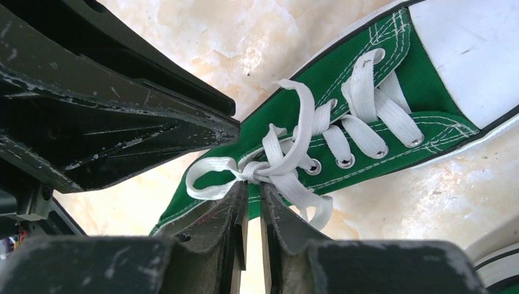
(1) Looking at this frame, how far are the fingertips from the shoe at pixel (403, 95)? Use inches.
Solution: 3.6
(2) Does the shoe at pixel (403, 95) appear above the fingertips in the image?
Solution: yes
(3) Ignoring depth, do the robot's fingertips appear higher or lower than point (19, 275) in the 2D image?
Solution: higher
